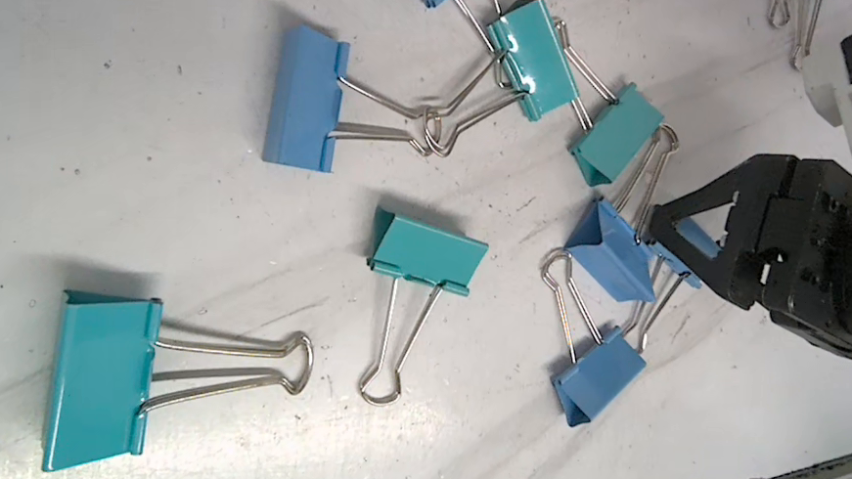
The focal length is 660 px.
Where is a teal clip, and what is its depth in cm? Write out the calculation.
Position in the image: (522, 36)
Edge pixels: (511, 9), (558, 107)
Apparent size = √((558 - 511)² + (107 - 9)²) = 109 px
Actual size ≈ 5.1 cm
Distance from the camera = focal length · actual size / apparent size = 660 · 5.1 / 109 = 30.9 cm
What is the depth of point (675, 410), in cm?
40.4
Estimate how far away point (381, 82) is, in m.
0.290
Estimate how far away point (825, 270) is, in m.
0.277
